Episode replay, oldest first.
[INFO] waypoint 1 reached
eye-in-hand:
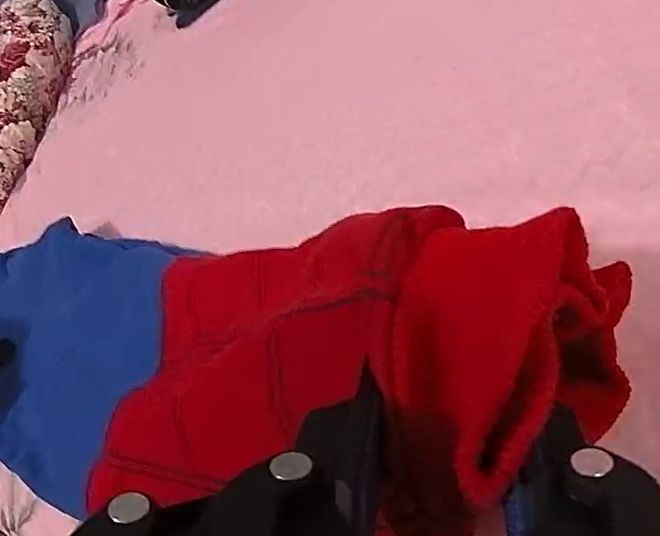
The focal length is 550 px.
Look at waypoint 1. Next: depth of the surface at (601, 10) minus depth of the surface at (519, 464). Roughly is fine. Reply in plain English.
Along the optical axis, the surface at (601, 10) is offset behind the surface at (519, 464) by 14 centimetres.
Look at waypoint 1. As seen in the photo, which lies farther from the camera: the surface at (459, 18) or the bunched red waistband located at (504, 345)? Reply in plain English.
As for the surface at (459, 18) and the bunched red waistband located at (504, 345), the farther away is the surface at (459, 18).
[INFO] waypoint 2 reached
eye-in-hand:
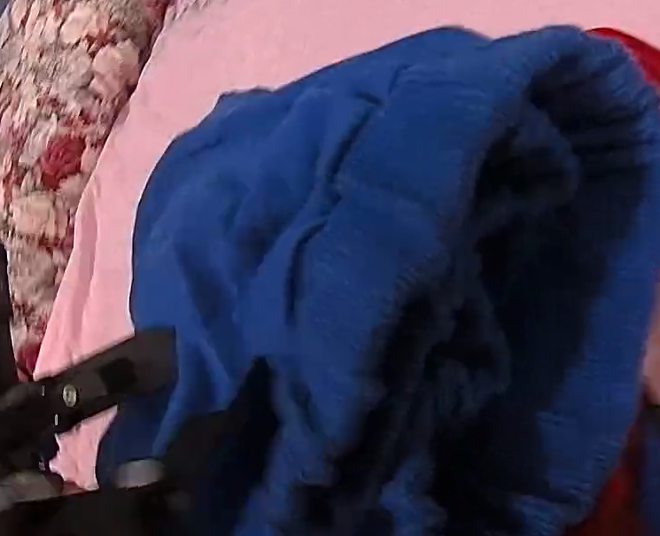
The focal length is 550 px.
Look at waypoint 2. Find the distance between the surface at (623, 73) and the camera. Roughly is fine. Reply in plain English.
The estimated depth of the surface at (623, 73) from the camera is 8 centimetres.
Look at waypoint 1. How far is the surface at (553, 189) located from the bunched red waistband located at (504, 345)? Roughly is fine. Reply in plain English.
The bunched red waistband located at (504, 345) lies at a distance from the surface at (553, 189) of about 12 centimetres.
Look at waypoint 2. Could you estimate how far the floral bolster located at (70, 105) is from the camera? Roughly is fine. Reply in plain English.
Looking through the camera, the floral bolster located at (70, 105) is about 62 centimetres away.
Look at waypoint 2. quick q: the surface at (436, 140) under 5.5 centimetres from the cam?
No
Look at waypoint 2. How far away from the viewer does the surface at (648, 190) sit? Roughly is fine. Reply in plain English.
Seen from the camera, the surface at (648, 190) lies at a depth of 9 centimetres.
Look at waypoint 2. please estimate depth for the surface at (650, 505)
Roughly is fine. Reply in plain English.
The surface at (650, 505) is at a depth of 7 centimetres.
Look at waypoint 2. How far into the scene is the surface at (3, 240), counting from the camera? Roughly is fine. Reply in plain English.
Along the camera's viewing axis, the surface at (3, 240) is 57 centimetres out.
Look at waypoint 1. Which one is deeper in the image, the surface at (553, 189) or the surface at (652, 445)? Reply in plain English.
Between the surface at (652, 445) and the surface at (553, 189), the object deeper in the scene is the surface at (553, 189).
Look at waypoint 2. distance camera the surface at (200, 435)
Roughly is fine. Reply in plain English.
The distance between the lens and the surface at (200, 435) is 9 centimetres.
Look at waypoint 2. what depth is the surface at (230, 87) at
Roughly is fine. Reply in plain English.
The camera depth at the surface at (230, 87) is 39 centimetres.
